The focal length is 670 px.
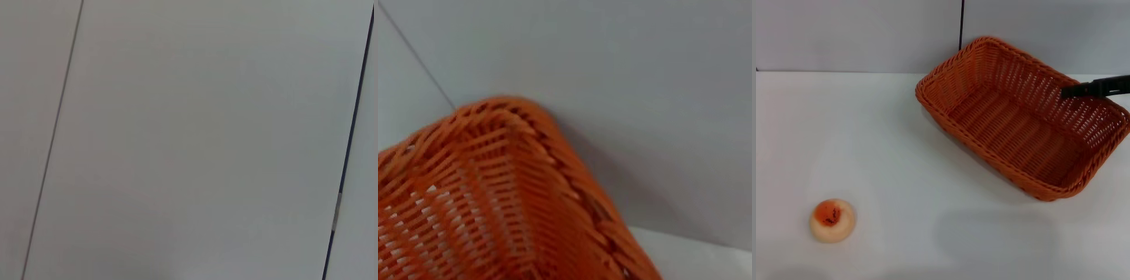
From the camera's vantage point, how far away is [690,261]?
0.34 m

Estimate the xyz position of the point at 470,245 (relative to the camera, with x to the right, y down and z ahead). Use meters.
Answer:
(-0.049, 0.056, 0.351)

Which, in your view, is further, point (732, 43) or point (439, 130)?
point (439, 130)

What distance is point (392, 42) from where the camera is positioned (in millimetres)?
314

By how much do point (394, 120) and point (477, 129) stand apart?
9.2cm

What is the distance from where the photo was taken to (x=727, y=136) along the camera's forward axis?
10.39 inches

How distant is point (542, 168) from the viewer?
28.8 centimetres

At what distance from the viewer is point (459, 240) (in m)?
0.35

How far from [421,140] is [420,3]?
0.218 feet

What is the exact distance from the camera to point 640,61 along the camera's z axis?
0.25 m

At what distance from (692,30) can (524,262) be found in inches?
7.03

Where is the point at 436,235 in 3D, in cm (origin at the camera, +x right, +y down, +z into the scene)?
(-6.6, 4.9, 34.1)

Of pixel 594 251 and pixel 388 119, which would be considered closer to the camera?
pixel 594 251

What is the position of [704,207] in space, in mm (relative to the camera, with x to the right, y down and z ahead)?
(64, 31, 314)

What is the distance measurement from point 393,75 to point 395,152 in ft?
0.15

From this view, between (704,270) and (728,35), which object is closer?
(728,35)

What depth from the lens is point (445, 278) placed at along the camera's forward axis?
13.98 inches

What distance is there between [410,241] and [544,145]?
0.334 feet

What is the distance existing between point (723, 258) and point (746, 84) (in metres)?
0.12

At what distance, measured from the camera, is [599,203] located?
255 millimetres

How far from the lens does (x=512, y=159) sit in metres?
0.32
